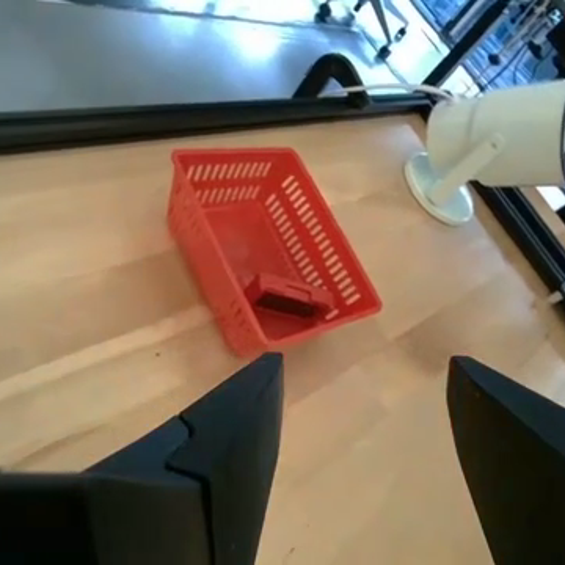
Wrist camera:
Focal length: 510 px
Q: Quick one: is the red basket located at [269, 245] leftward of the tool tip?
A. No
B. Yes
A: B.
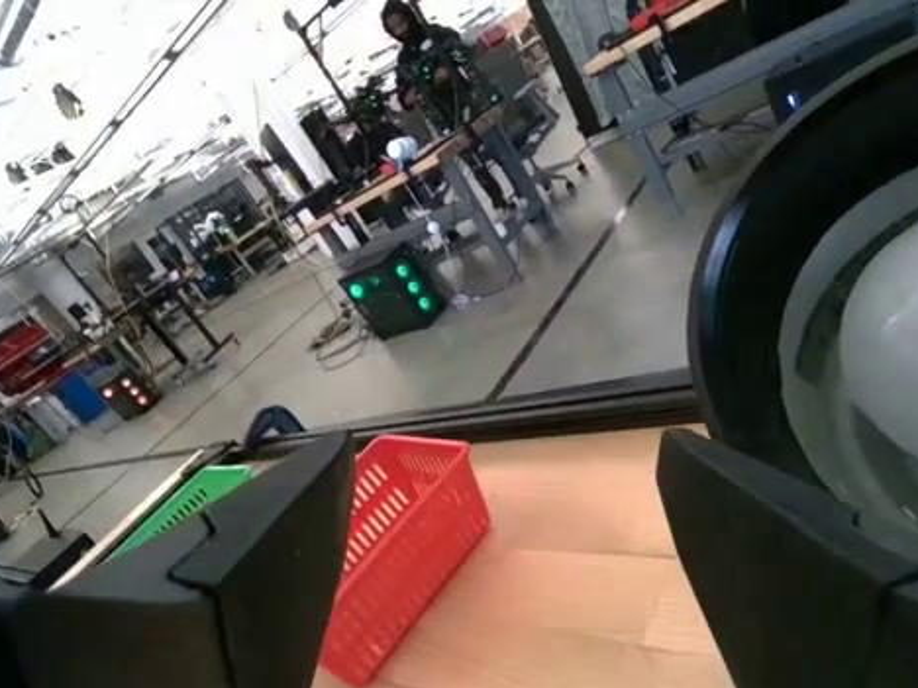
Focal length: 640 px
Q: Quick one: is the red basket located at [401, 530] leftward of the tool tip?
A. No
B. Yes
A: B.
